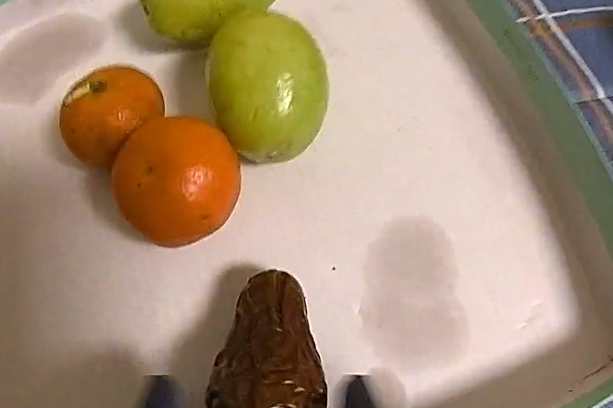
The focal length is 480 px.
For the orange near [176, 173], the width is 0.036 m.
When the white tray near [455, 233] and the orange near [176, 173] are compared by distance to the camera, the closer is the orange.
